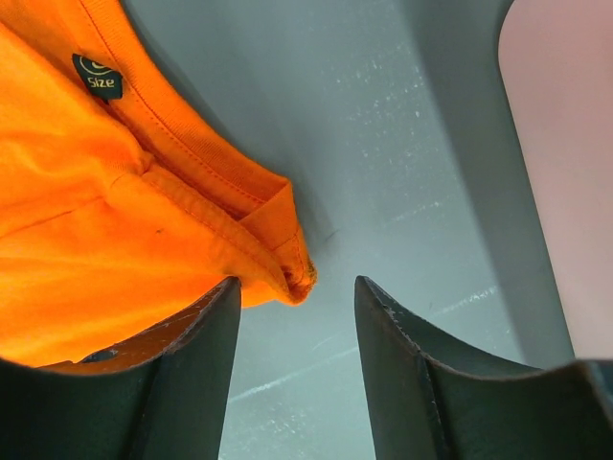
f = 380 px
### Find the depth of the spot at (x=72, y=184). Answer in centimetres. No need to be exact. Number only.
14

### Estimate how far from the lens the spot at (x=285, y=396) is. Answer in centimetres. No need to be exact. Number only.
21

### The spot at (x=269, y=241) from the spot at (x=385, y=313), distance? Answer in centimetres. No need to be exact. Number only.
7

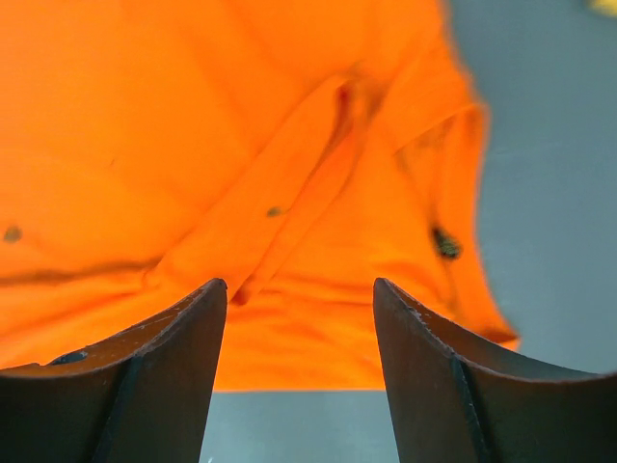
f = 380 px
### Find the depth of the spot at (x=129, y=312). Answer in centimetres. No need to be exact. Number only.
28

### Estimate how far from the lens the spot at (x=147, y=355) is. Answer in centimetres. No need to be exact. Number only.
8

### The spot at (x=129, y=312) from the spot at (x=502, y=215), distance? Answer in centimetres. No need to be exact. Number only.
26

